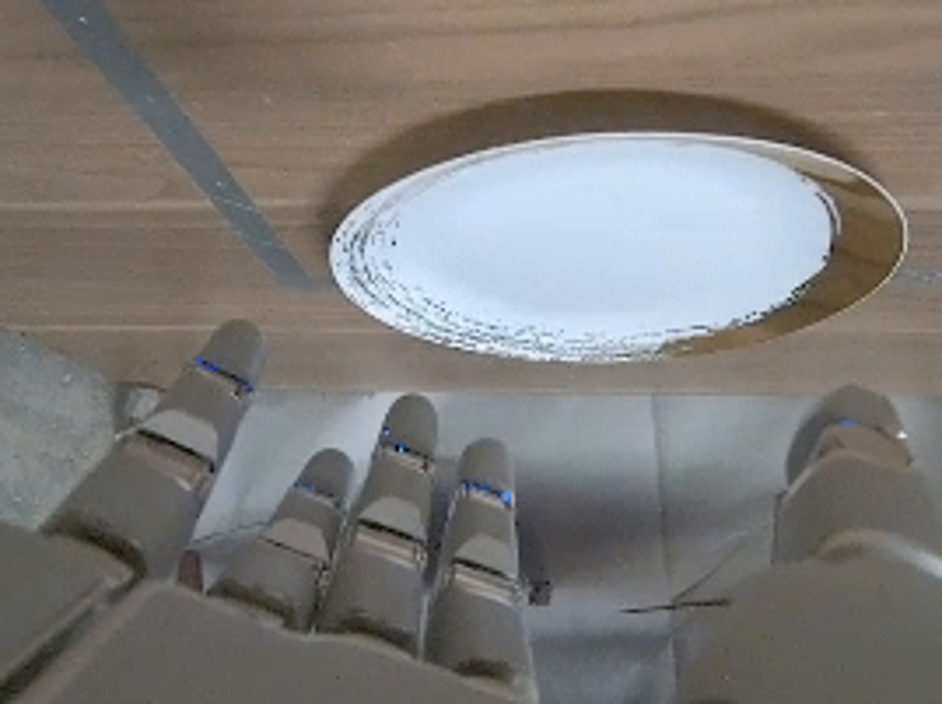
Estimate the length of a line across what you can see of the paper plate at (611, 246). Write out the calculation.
Actual size ≈ 25.0 cm
Edges: (334, 248), (901, 248)
Apparent size = 901 − 334 = 567 px
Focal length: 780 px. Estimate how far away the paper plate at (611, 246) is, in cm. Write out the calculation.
Depth = focal length × actual size ÷ apparent size = 780 × 25.0 ÷ 567 = 34.4 cm
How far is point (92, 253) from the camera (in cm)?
40.7
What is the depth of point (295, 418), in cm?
70.6
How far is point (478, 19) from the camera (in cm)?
23.2
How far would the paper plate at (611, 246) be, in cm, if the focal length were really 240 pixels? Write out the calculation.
Depth = focal length × actual size ÷ apparent size = 240 × 25.0 ÷ 567 = 10.6 cm
